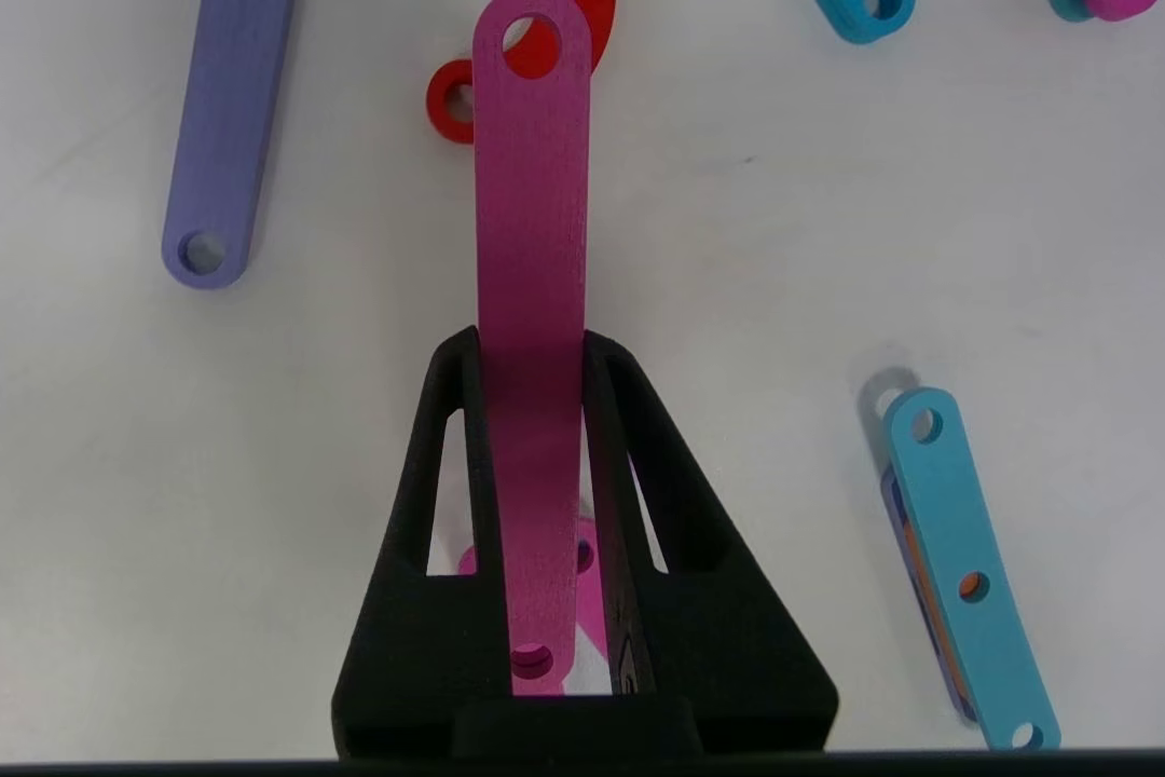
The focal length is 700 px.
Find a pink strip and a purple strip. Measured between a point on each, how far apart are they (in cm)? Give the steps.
Pink strip: pixel (531, 270), depth ≈ 11.5 cm
Purple strip: pixel (224, 140), depth ≈ 15.5 cm
Gap across the image ≈ 7.5 cm
Depth gap = 15.5 − 11.5 = 4.0 cm
Straight-line distance = √(gap across the image² + depth gap²) = √(7.5² + 4.0²) = 8.5 cm
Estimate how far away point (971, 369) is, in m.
0.192
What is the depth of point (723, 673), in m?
0.069
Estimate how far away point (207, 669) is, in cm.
17.7
